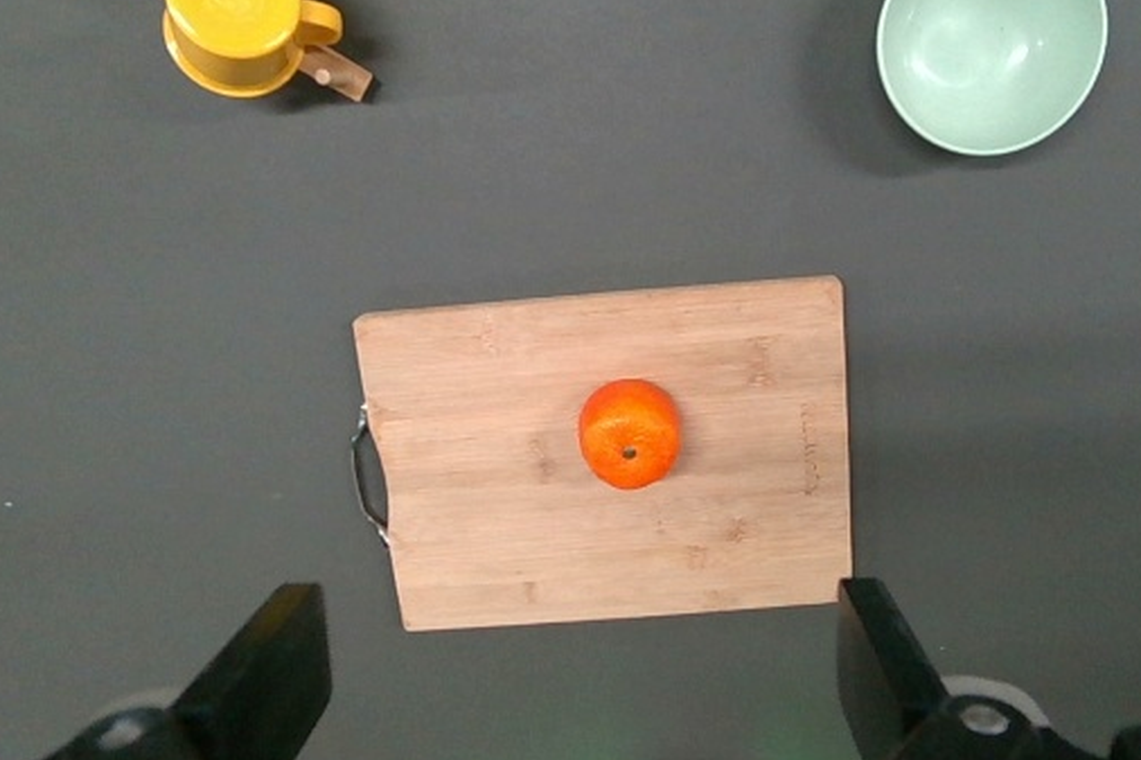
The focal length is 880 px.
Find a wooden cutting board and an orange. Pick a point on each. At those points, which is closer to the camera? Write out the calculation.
Wooden cutting board: at (506, 535), depth ≈ 62.5 cm
Orange: at (630, 416), depth ≈ 54.8 cm
Compare the depths: 54.8 < 62.5
Closer: orange
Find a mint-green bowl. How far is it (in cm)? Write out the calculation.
Location: (991, 21)
Edges: (878, 36), (1106, 36)
Apparent size = 1106 - 878 = 228 px
True size ≈ 13.2 cm
Depth = focal length * true size / apparent size = 880 * 13.2 / 228 = 50.9 cm
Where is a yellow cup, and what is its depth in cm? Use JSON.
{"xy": [240, 25], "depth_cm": 46.0}
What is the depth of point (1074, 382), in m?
0.605
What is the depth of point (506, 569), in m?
0.631
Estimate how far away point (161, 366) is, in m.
0.609
